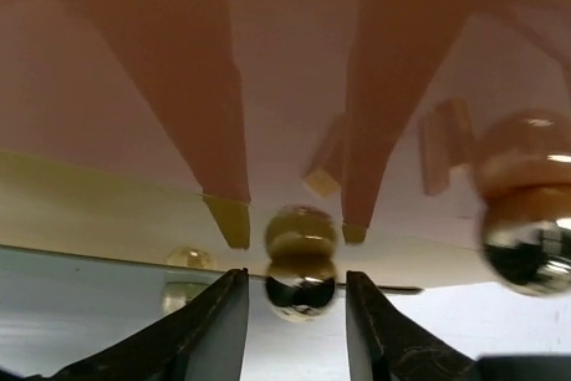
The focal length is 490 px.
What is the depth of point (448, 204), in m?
0.11
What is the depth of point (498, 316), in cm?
44.8
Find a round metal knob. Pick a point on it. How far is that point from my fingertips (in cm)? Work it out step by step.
Where the fingertips would meet: at (295, 281), depth ≈ 14.9 cm
Round metal knob: at (541, 234), depth ≈ 8.3 cm
Forward = object depth - fingertip depth = 8.3 - 14.9 = -6.6 cm
Right of the fingertips ≈ 4.4 cm
Down from the fingertips ≈ -1.5 cm
Total distance = sqrt(forward^2 + right^2 + down^2) = sqrt((-6.6)^2 + 4.4^2 + (-1.5)^2) = 8.1 cm
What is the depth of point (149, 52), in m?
0.06
